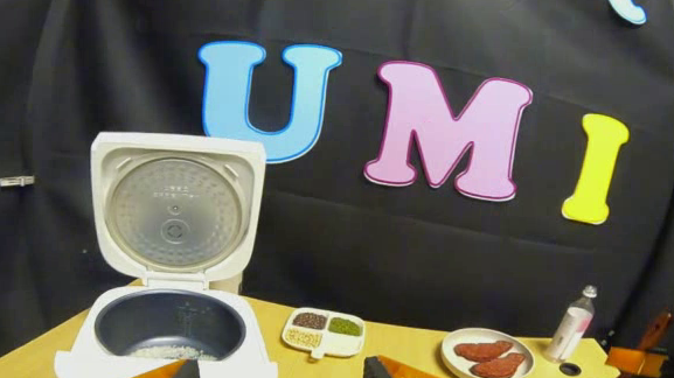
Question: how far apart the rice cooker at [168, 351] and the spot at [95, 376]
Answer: 10.0 in.

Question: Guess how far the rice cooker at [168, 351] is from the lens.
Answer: 19.2 in.

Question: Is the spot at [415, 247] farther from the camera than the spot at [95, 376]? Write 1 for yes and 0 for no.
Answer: 1

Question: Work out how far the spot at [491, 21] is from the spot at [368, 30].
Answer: 11.5 in.

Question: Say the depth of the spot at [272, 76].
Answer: 31.6 in.

